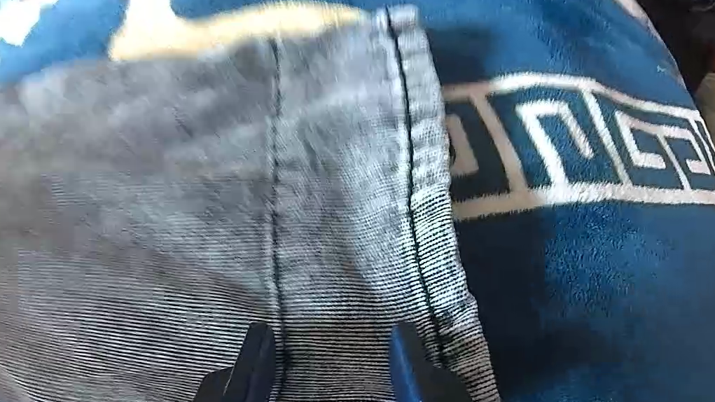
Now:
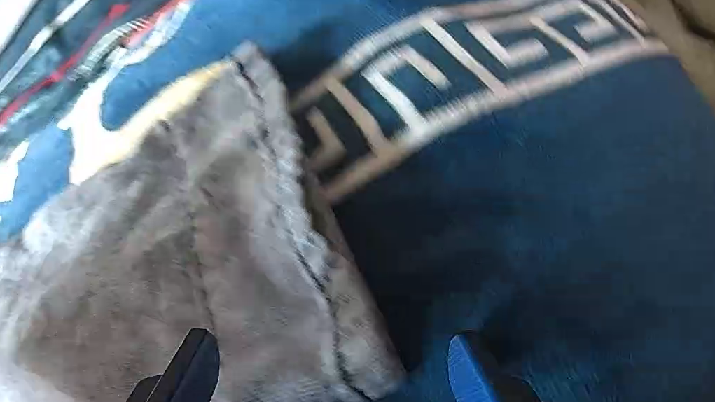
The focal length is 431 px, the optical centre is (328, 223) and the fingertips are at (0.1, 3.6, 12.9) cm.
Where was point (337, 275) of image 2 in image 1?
[465, 316]
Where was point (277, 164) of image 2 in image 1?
[414, 156]
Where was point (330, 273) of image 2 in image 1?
[456, 311]
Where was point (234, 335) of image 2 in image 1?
[309, 332]
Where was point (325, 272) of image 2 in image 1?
[450, 308]
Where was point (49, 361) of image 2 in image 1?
[26, 262]
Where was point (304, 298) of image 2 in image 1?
[411, 324]
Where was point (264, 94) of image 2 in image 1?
[409, 71]
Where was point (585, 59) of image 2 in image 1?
[688, 189]
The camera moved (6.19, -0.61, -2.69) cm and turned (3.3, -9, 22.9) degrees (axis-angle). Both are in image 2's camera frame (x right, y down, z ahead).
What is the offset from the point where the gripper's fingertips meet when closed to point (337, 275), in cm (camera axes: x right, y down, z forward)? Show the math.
In image 1: (465, 316)
Lens distortion: small
Without the rotation = (465, 316) rotated by (-3.3, 9, -22.9) degrees = (578, 269)
Disparity in x = 578 - 337 = 241 px
Pixels from centre = 578 - 328 = 250 px
Depth = (focal length · move right - pixels from centre · move ahead) / disparity = (431 · 6.19 - 250 · (-2.69)) / 241 = (2667.89 - (-672.5)) / 241 = 3340.39 / 241 = 13.9 cm
Right of the camera = (x - centre x) · depth / focal length = (337 - 328) · 13.9 / 431 = 0.3 cm
Down from the camera = (y - centre y) · depth / focal length = (275 - 223) · 13.9 / 431 = 1.7 cm
From the fingertips = (right, down, depth) - fingertips = (0.3, 1.7, 13.9) - (0.1, 3.6, 12.9) = (0.2, -1.9, 1.0) cm
Between the fingers? maybe
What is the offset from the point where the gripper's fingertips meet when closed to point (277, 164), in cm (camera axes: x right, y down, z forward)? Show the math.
In image 1: (414, 156)
Lens distortion: small
Without the rotation = (414, 156) rotated by (-3.3, 9, -22.9) degrees = (455, 136)
Disparity in x = 455 - 277 = 178 px
Pixels from centre = 455 - 328 = 127 px
Depth = (focal length · move right - pixels from centre · move ahead) / disparity = (431 · 6.19 - 127 · (-2.69)) / 178 = (2667.89 - (-341.63)) / 178 = 3009.52 / 178 = 16.9 cm
Right of the camera = (x - centre x) · depth / focal length = (277 - 328) · 16.9 / 431 = -2.0 cm
Down from the camera = (y - centre y) · depth / focal length = (164 - 223) · 16.9 / 431 = -2.3 cm
From the fingertips = (right, down, depth) - fingertips = (-2.0, -2.3, 16.9) - (0.1, 3.6, 12.9) = (-2.1, -5.9, 4.0) cm
Between the fingers? no
